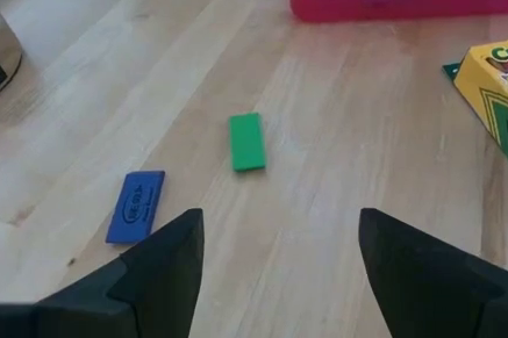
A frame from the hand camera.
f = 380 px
(1) how wide the green eraser located at (244, 141) is? Tell me briefly.
Solution: The real width of the green eraser located at (244, 141) is roughly 20 mm.
(2) Say the depth of the blue eraser located at (136, 205). Tell me briefly.
Solution: The blue eraser located at (136, 205) lies at roughly 204 mm from the camera.
